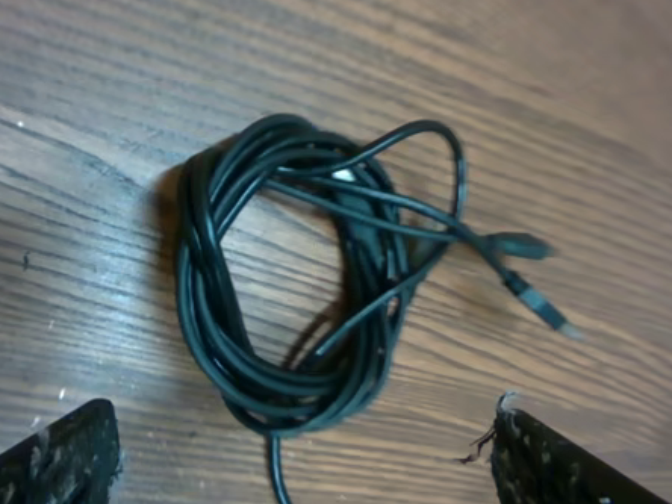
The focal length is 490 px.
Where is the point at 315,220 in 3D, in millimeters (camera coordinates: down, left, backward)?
(-13, 9, -207)

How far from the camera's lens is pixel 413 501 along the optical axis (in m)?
0.225

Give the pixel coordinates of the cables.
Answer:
[196,286]

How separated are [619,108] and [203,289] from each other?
0.305 m

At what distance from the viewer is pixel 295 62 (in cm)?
20.6

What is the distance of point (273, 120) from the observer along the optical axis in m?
0.172

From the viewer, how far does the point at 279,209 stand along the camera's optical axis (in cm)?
19.8

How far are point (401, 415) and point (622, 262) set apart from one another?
191mm

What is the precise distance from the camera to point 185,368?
17.6 cm

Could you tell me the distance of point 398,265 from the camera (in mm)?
202

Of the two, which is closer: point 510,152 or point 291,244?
point 291,244

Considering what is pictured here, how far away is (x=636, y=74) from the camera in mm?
338

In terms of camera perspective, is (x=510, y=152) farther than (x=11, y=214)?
Yes

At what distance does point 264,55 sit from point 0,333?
13.9 cm

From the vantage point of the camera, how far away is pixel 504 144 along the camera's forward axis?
0.269 meters

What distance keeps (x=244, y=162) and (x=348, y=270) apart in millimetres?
70

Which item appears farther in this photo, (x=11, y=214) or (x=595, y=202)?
(x=595, y=202)

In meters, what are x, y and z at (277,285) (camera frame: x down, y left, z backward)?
(0.013, 0.024, -0.196)
